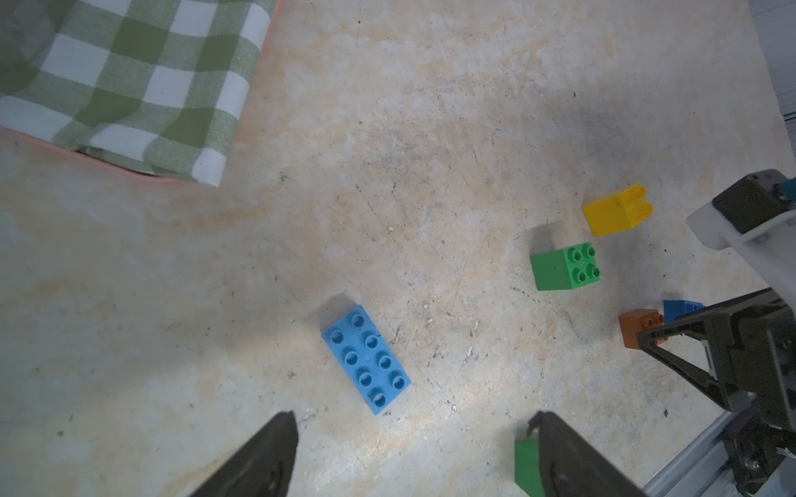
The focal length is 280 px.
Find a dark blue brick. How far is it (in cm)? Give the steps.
Position in the image: (352, 337)
Edges: (340, 319), (394, 398)
Span in the image = √((394 - 340)² + (398 - 319)²) = 96 px
Real span ≈ 6.2 cm
Distance = focal length × real span / span in the image = 280 × 6.2 / 96 = 18.1 cm
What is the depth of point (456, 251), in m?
0.23
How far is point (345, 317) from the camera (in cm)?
18.2
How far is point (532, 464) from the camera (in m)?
0.21
